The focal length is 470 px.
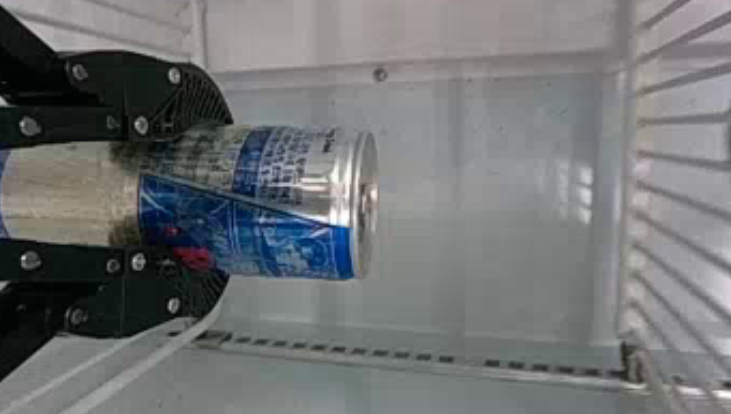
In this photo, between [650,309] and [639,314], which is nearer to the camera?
[639,314]

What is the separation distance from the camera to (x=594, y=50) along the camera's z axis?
26.3 cm

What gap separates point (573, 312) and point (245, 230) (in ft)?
0.809

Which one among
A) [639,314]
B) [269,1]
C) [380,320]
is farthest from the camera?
[380,320]

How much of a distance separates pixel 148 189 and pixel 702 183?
0.299 m

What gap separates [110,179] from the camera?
0.502ft

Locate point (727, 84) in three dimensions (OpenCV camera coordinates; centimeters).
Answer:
(21.1, -7.1, 26.1)

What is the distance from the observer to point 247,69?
0.323 meters

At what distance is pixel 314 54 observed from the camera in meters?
0.308

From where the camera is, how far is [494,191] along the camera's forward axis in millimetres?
308

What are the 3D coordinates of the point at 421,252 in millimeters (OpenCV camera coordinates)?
(39, 31, 329)

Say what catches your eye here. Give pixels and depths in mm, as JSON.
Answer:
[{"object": "can", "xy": [296, 204], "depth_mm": 143}]

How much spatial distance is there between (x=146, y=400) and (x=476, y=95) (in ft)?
0.881

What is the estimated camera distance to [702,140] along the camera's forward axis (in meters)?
0.264

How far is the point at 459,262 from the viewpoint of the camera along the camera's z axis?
32.3 cm

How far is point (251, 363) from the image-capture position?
30.6 cm

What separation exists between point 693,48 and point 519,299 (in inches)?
7.23

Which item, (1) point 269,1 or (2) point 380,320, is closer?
(1) point 269,1
